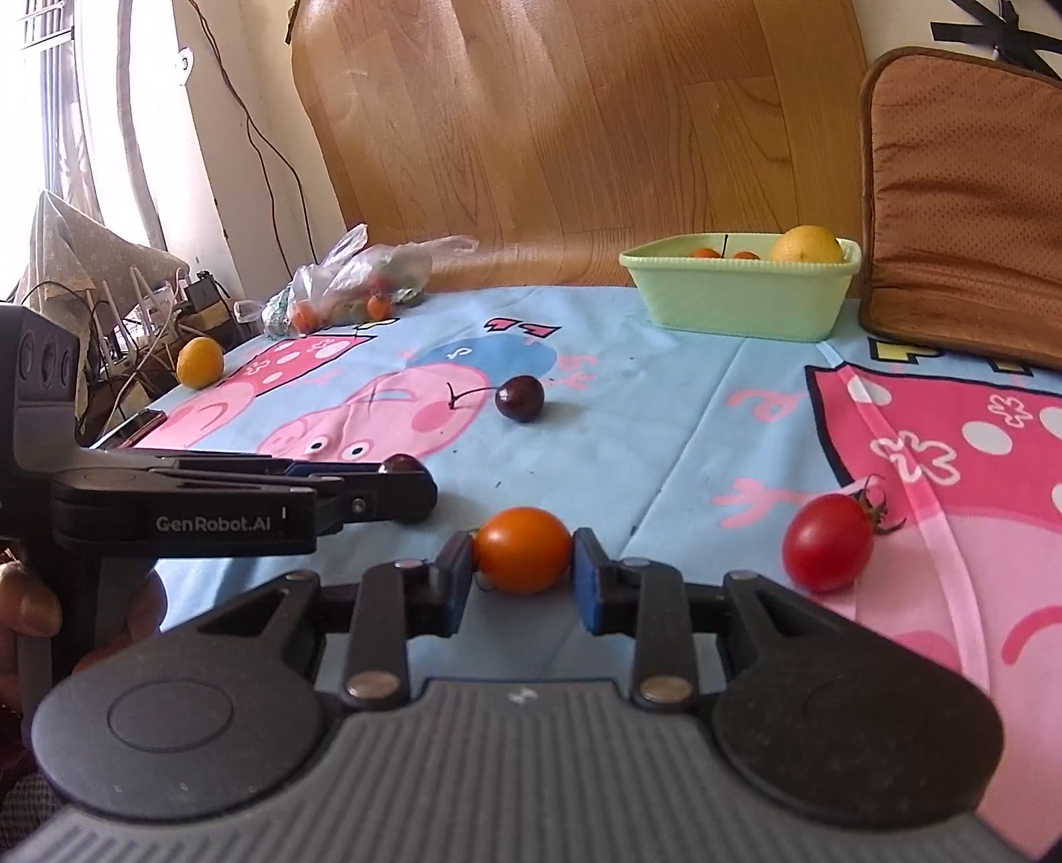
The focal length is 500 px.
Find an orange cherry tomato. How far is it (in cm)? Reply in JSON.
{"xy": [523, 549], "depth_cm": 13.1}
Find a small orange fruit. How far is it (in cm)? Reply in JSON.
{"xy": [200, 362], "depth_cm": 49.8}
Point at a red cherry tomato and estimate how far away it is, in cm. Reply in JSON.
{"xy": [828, 543], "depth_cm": 11.7}
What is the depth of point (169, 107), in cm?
60.5
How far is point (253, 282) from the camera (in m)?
0.770
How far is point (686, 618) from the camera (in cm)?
7.3
